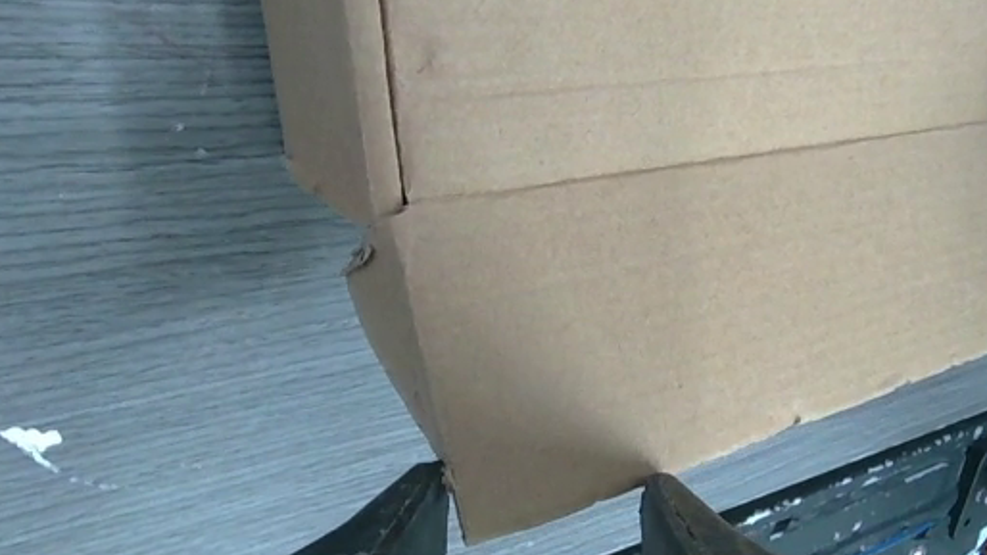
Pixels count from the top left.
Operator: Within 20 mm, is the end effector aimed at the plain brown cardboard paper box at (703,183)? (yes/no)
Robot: no
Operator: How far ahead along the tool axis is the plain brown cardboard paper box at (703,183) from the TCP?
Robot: 0.039 m forward.
